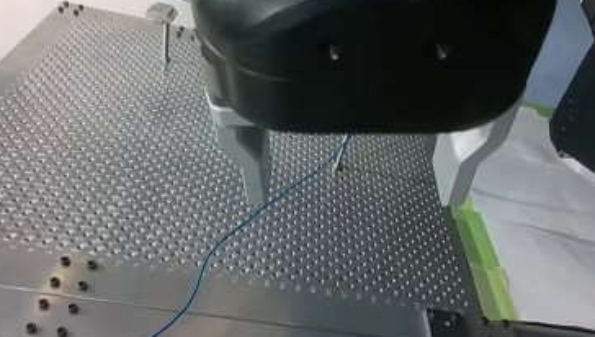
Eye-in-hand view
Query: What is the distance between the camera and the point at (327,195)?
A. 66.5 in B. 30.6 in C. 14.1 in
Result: B
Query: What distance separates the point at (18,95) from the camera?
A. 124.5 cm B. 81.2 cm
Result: B
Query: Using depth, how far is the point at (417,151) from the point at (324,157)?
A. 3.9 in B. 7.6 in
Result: B
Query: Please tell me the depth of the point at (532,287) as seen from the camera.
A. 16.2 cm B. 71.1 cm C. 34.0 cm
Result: B
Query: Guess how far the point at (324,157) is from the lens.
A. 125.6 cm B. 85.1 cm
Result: B
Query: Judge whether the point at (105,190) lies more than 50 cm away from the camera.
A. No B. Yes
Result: B
